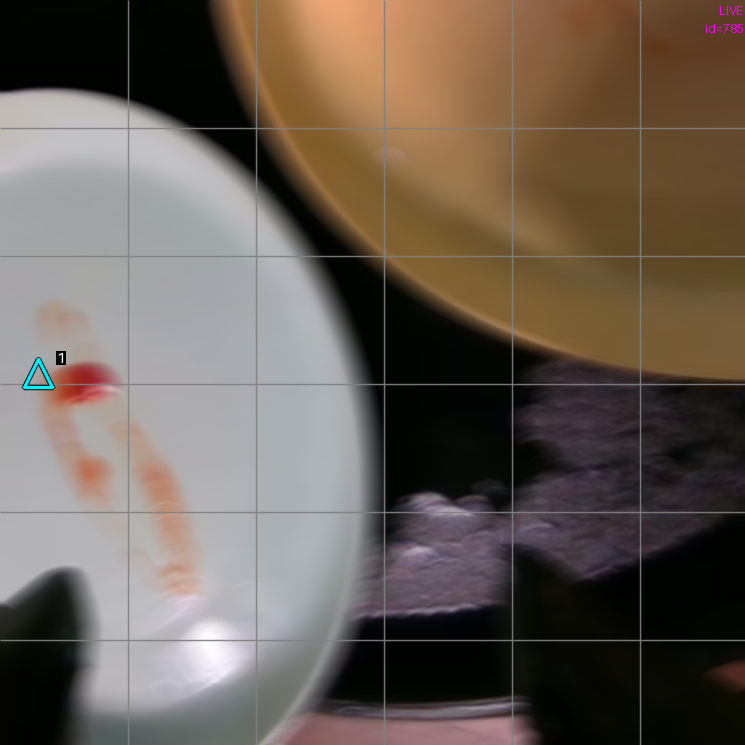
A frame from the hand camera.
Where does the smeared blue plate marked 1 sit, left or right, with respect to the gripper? left
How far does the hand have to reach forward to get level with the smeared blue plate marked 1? 3.8 inches
